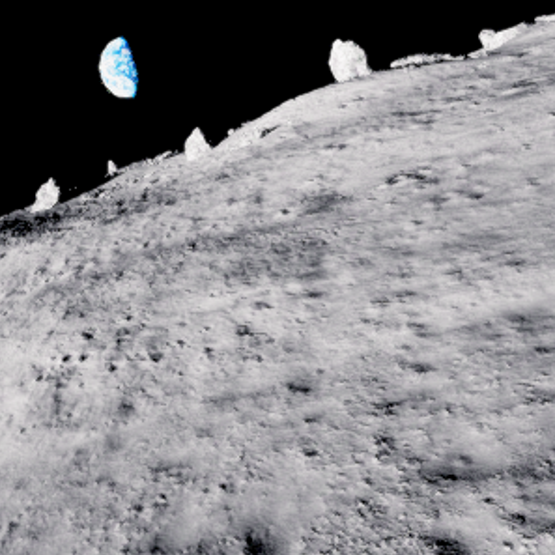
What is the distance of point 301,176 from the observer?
2859cm

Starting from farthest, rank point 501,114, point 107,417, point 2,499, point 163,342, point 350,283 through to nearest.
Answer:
point 501,114, point 163,342, point 350,283, point 107,417, point 2,499

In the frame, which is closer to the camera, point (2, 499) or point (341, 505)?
point (341, 505)

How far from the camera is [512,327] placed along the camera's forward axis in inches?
382

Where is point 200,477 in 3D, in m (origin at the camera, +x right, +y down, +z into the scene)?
(-1.21, 3.21, 9.31)

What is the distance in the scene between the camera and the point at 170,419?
12.0m

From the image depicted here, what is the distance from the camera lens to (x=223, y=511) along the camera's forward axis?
26.8ft

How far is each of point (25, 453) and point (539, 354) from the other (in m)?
11.0

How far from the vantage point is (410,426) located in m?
8.24

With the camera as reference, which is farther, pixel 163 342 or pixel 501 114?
pixel 501 114

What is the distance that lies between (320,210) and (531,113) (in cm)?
843

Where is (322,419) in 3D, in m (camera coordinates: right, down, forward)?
(0.73, 2.32, 9.46)

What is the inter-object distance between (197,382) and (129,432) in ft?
5.88

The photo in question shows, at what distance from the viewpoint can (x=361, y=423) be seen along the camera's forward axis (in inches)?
349

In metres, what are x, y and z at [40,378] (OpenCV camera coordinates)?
(-7.07, 3.09, 17.96)

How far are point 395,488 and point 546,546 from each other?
2.04 metres

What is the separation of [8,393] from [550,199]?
15.8m

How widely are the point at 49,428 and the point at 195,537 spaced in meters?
7.59

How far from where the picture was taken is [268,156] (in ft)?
126

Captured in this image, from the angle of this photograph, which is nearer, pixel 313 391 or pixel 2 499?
pixel 313 391

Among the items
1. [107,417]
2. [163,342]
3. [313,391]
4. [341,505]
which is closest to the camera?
[341,505]

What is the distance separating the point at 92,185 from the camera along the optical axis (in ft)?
201

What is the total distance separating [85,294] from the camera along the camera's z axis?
25.2 meters
